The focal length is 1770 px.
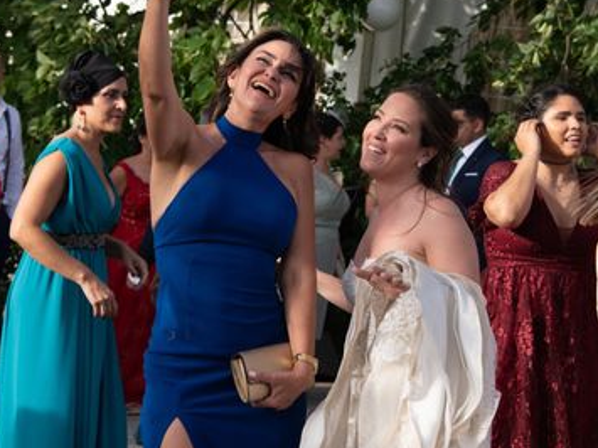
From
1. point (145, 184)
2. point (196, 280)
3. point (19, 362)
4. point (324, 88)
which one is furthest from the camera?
point (324, 88)

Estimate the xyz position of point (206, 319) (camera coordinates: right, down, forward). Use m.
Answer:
(-0.25, 0.25, 4.71)

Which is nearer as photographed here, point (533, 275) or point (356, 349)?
point (356, 349)

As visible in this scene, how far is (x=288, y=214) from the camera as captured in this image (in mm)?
4830

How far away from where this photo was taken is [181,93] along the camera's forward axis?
12.4 meters

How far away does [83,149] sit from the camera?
661 cm

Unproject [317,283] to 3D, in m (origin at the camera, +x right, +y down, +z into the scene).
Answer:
(0.06, 0.18, 5.38)

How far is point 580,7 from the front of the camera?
12.0 metres

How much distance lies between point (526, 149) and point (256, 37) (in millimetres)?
1921

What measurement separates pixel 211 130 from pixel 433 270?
807 millimetres

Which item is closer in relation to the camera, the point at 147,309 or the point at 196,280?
the point at 196,280

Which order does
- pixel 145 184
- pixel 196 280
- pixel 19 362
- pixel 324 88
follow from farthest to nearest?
pixel 324 88 > pixel 145 184 > pixel 19 362 > pixel 196 280

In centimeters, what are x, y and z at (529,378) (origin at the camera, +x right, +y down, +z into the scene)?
(86, 57, 658)

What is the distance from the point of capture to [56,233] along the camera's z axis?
6584 millimetres

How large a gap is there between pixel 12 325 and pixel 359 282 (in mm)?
1667

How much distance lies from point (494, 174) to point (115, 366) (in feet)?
5.35

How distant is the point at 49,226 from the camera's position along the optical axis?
6564mm

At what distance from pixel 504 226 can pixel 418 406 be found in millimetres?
1805

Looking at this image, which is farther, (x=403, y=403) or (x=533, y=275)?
(x=533, y=275)

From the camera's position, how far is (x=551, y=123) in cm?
671

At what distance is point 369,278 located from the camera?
495 centimetres

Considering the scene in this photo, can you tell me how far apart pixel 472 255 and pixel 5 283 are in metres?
8.67

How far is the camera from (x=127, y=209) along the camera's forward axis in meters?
10.9
